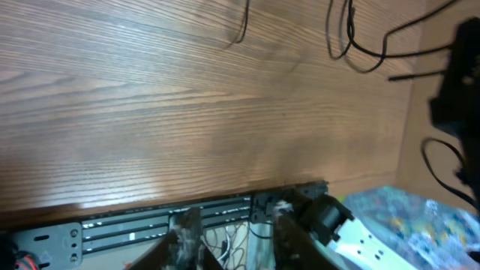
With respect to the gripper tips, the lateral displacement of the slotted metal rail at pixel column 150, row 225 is 15.2 cm left.
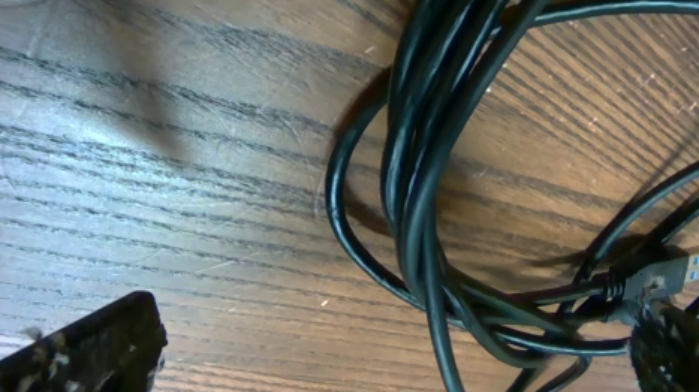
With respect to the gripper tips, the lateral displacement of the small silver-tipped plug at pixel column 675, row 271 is 10.3 cm right.
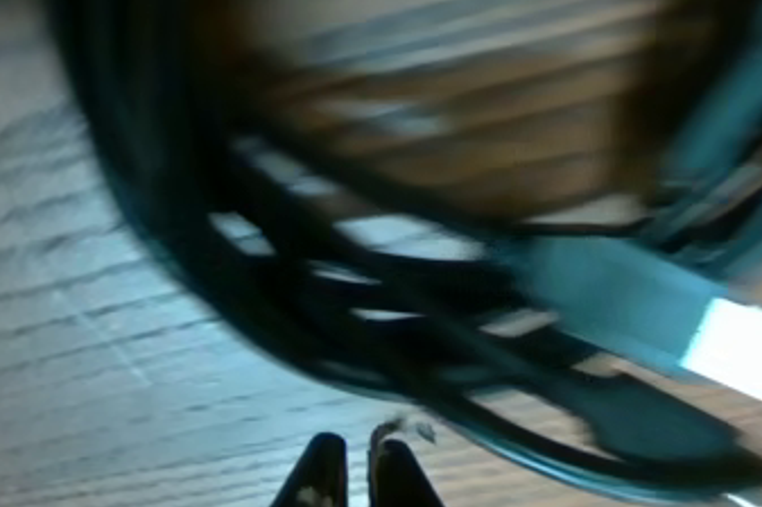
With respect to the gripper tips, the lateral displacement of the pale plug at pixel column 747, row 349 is 5.7 cm right.
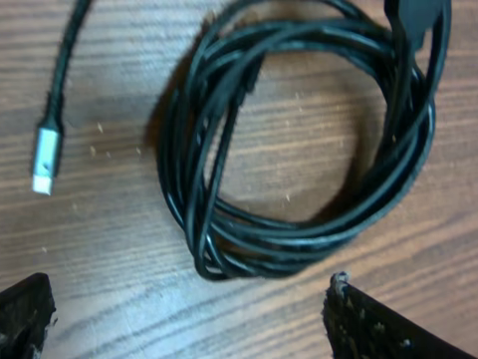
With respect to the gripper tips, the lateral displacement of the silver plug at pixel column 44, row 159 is 6.3 cm left.
